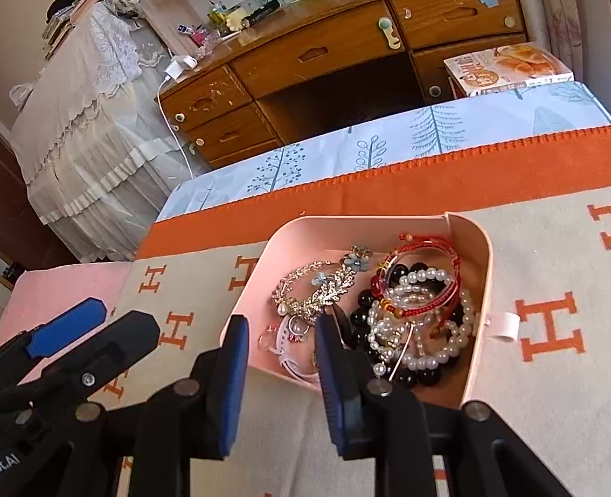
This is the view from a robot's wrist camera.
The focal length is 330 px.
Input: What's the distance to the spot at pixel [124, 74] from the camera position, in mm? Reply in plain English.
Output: The spot at pixel [124, 74] is at a depth of 989mm.
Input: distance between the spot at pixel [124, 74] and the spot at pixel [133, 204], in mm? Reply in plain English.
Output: The distance of the spot at pixel [124, 74] from the spot at pixel [133, 204] is about 610mm.
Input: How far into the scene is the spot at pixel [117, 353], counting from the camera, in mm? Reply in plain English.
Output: The distance between the lens and the spot at pixel [117, 353] is 106mm.
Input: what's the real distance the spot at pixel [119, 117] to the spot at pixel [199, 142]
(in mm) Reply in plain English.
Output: Measured point to point, the spot at pixel [119, 117] and the spot at pixel [199, 142] are 338mm apart.
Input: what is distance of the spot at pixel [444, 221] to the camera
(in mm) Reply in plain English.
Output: The distance from the camera to the spot at pixel [444, 221] comes out to 207mm.
